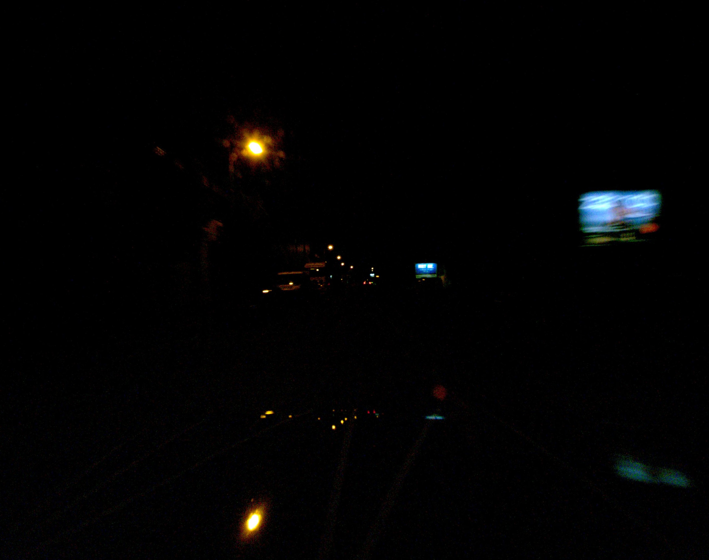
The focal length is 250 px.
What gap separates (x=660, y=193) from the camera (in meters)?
11.3

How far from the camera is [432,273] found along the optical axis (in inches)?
1709

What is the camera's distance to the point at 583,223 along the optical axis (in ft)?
37.4

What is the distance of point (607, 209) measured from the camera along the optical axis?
11428 millimetres

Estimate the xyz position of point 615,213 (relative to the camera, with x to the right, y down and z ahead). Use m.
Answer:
(11.92, -3.19, 11.42)

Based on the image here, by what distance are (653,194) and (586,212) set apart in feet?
10.3

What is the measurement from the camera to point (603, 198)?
1143cm

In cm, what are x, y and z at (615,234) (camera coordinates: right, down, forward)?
(1196, -220, 1145)

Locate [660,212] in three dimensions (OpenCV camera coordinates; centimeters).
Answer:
(1391, -320, 1136)

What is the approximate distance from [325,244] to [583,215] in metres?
49.8

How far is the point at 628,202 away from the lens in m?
11.4

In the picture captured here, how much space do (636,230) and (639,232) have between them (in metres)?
0.21

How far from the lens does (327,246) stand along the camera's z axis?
189 ft

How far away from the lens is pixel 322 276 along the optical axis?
84.7 ft

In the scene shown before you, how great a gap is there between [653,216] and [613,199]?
2.05m

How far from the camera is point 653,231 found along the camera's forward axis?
11458 millimetres
